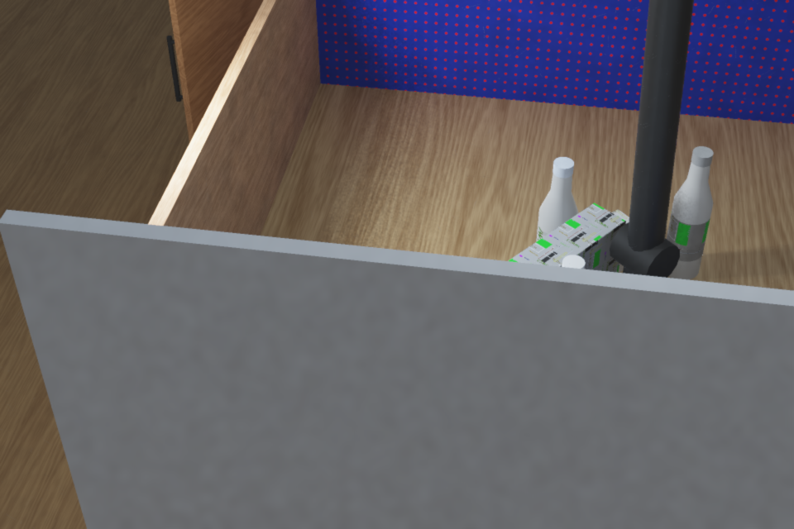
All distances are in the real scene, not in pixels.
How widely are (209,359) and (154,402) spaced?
0.101 metres

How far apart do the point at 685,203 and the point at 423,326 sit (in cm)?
84.8

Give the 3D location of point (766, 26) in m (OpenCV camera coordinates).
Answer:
(0.658, -0.425, 2.126)

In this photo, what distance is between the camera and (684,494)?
119.5 cm

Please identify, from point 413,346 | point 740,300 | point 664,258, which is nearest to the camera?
point 740,300

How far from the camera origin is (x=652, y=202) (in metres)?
1.583

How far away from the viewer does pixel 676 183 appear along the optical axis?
2110 mm

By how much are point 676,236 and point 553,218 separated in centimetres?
21.1

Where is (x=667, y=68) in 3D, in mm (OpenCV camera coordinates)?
(327, -237, 1438)

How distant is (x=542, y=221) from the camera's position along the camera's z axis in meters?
1.821

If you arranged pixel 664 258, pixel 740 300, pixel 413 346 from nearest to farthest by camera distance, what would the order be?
pixel 740 300 → pixel 413 346 → pixel 664 258

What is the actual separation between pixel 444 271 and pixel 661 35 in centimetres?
52.6

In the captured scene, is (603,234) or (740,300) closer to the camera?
(740,300)

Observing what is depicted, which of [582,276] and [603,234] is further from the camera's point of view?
[603,234]

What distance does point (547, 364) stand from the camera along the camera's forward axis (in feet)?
3.636

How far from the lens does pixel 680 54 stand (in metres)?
1.428

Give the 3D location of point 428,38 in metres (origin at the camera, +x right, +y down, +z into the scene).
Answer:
(0.060, -0.428, 2.257)

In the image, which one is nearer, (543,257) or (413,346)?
(413,346)

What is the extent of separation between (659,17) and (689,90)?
2.871 ft

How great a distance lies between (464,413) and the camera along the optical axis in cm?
117.1

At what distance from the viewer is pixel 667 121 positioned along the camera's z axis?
58.78 inches

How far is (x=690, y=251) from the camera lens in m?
1.875

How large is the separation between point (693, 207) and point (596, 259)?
0.206 m
